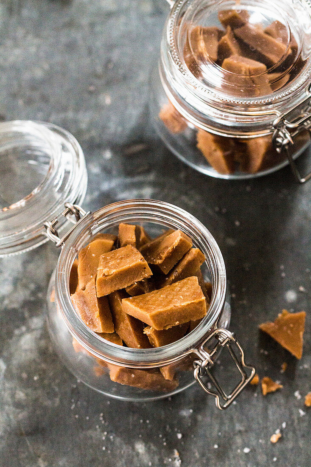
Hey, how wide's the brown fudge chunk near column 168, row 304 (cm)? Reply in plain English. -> My estimate is 2 centimeters.
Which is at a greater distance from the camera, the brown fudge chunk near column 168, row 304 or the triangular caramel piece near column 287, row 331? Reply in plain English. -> It's the triangular caramel piece.
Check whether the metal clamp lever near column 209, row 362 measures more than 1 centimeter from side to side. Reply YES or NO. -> YES
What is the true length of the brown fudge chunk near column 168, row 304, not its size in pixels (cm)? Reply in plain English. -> Roughly 4 centimeters.
